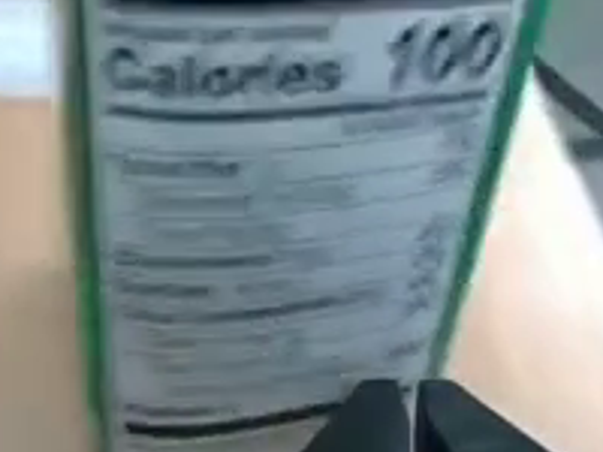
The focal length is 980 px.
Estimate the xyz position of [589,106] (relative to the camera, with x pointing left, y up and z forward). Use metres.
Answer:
(-0.594, 0.244, 2.010)

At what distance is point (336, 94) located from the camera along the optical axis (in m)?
0.103

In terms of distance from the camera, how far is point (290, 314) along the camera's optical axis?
119 mm

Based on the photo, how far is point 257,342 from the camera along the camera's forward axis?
12.0 centimetres

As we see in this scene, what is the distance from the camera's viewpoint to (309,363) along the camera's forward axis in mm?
124

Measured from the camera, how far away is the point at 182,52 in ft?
0.319

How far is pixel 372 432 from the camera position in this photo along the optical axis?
8.9cm

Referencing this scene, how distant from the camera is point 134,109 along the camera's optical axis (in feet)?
0.326

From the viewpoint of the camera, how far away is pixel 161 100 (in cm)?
9.9

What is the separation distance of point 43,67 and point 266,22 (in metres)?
0.141

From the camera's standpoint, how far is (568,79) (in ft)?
6.838

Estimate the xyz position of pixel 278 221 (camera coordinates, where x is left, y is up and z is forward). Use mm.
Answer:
(2, 0, 111)

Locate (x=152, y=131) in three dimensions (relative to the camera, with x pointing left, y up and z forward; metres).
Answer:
(0.015, 0.010, 0.101)
